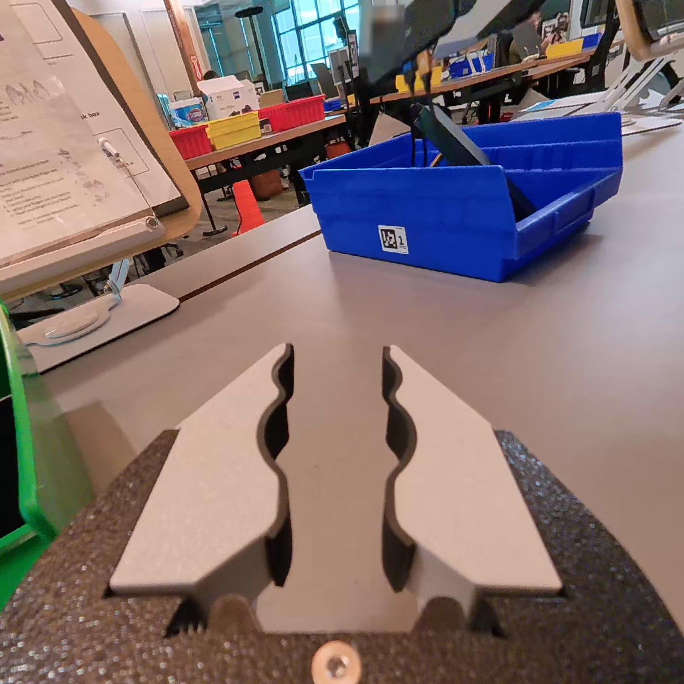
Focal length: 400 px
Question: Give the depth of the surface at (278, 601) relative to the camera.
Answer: 6.5 in

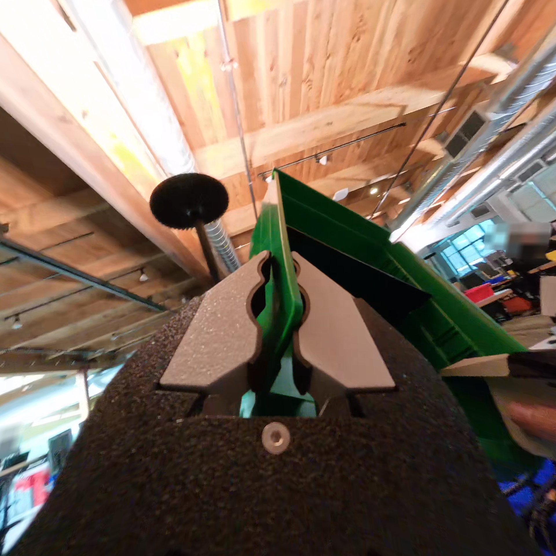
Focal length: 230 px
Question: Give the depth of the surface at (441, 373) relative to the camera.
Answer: 8.5 in

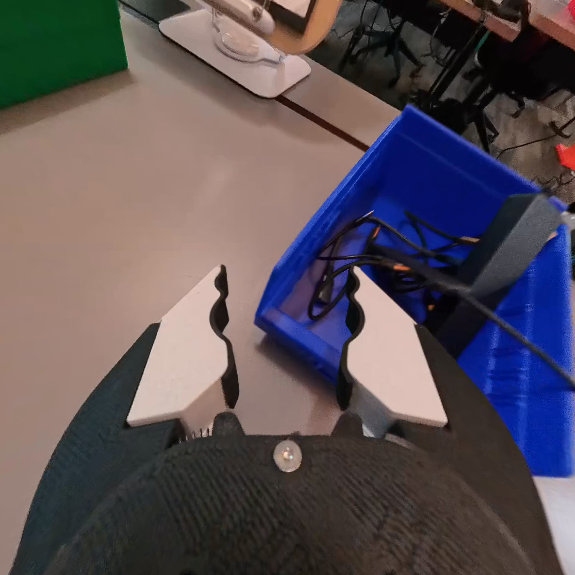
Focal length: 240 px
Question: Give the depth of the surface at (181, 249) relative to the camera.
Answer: 9.9 in

